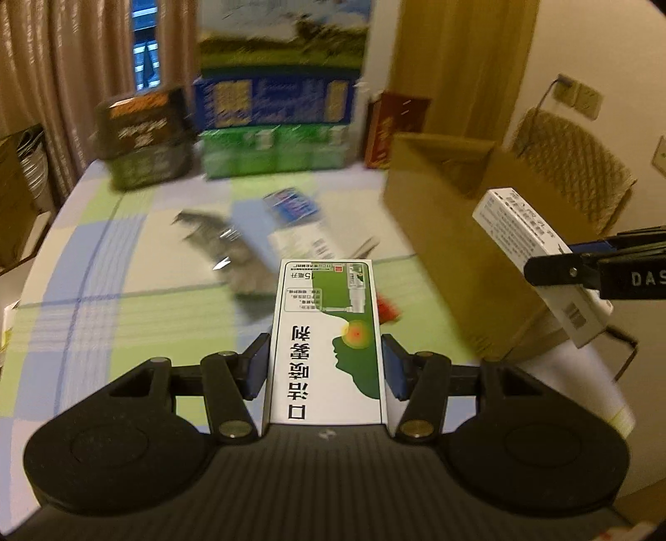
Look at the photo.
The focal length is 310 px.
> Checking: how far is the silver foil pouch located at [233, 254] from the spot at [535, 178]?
454 millimetres
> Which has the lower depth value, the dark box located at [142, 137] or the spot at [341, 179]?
the dark box located at [142, 137]
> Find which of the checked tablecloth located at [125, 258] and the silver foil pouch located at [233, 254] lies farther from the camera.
the checked tablecloth
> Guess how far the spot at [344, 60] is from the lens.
432 millimetres
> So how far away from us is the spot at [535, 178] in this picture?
399 millimetres
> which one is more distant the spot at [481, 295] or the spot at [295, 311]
the spot at [481, 295]
